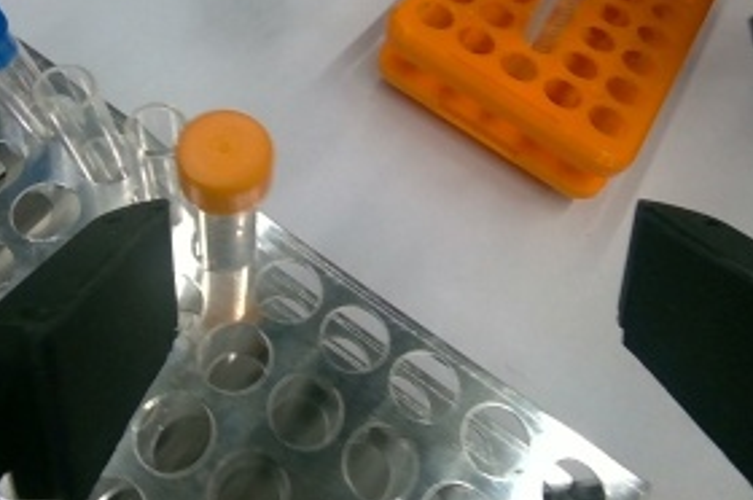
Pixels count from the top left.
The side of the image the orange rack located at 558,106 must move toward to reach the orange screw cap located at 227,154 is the left.
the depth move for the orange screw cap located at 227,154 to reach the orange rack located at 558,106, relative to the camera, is farther
